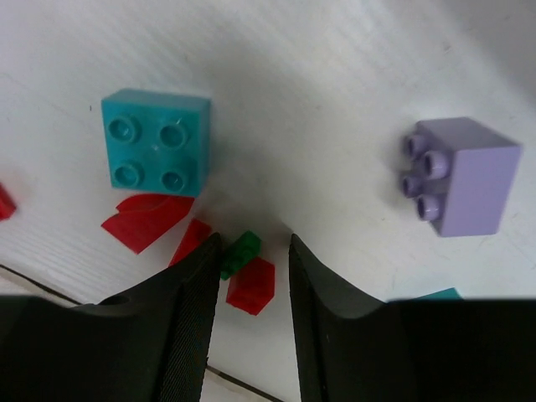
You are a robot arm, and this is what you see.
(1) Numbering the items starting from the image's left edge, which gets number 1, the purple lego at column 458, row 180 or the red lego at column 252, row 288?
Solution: The red lego.
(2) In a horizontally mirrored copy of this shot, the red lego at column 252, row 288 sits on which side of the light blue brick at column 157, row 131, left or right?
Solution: Left.
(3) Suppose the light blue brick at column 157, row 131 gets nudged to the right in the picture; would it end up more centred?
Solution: Yes.
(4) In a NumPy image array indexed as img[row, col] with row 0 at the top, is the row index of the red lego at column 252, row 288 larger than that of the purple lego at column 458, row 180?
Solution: Yes.
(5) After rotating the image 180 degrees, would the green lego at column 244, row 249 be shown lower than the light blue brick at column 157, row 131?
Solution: No.
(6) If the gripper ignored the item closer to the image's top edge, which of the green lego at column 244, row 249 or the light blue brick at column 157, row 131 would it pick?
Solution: The green lego.
